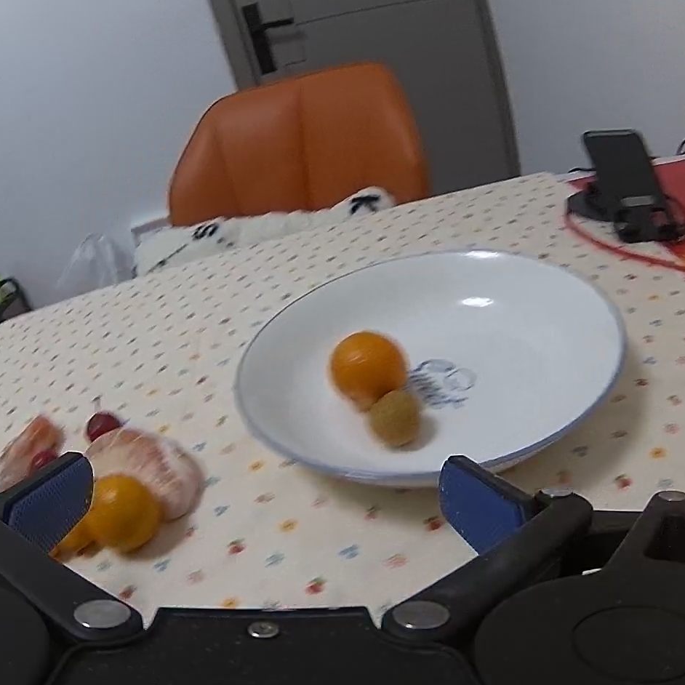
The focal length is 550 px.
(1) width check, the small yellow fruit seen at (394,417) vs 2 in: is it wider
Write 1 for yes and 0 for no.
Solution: 0
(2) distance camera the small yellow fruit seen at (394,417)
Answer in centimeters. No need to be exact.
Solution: 24 cm
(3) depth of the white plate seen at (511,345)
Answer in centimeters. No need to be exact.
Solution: 29 cm
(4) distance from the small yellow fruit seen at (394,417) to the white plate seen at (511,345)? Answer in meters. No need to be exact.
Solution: 0.10 m
